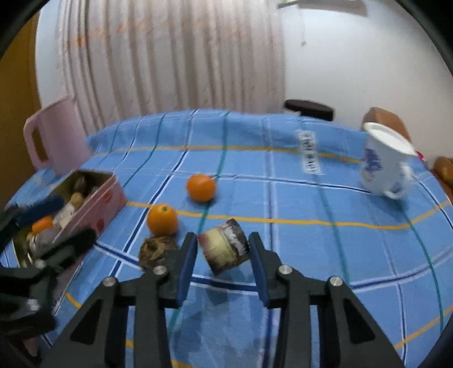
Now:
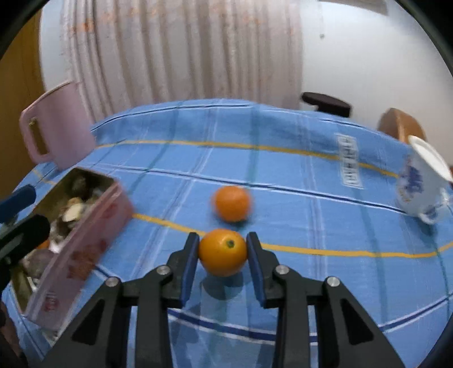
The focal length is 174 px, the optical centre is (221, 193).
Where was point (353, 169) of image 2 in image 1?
[313, 159]
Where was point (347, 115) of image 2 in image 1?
[330, 119]
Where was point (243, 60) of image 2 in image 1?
[226, 72]
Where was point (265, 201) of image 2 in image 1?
[230, 187]
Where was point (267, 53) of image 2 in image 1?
[250, 64]
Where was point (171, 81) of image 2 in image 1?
[158, 95]
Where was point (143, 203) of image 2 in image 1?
[133, 194]
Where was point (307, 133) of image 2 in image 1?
[269, 132]
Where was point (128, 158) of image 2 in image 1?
[120, 162]
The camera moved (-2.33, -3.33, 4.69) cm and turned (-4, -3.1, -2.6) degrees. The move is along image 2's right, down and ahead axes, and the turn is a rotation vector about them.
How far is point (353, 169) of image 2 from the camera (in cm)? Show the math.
Match in image 1: (313, 159)
Lens distortion: too large to triangulate
Estimated depth ≈ 21.0 cm
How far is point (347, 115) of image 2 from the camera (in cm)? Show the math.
Match in image 1: (330, 119)
Lens distortion: too large to triangulate
Estimated depth ≈ 133.9 cm
